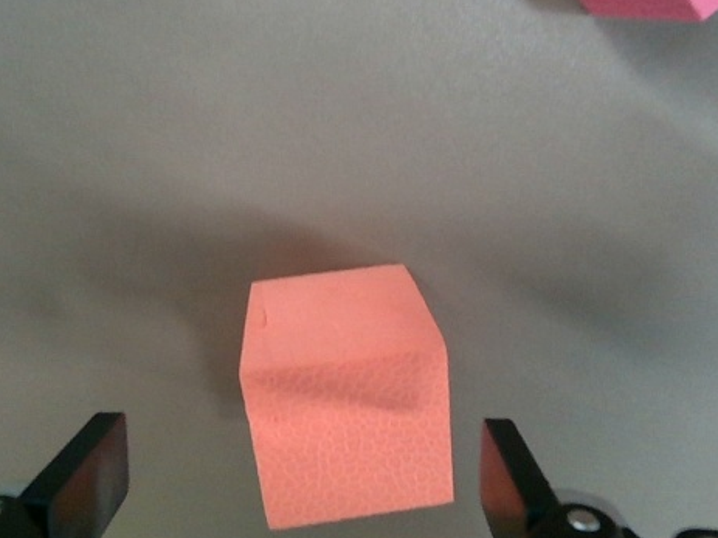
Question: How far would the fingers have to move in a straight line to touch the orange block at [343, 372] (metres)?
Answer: approx. 0.023 m

